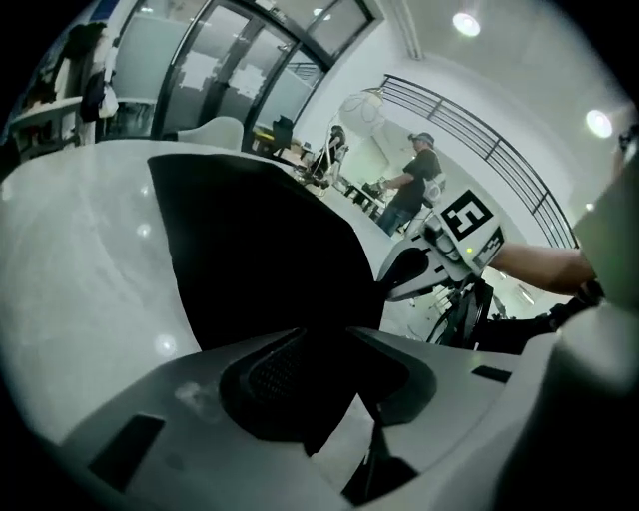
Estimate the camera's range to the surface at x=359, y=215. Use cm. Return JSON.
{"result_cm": 64.6}
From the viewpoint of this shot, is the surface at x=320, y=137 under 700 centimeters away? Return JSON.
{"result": true}
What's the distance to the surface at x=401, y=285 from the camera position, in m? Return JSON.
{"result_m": 0.195}
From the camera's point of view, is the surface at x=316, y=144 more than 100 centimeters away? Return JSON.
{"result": true}
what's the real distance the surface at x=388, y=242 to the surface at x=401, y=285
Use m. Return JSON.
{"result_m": 0.438}
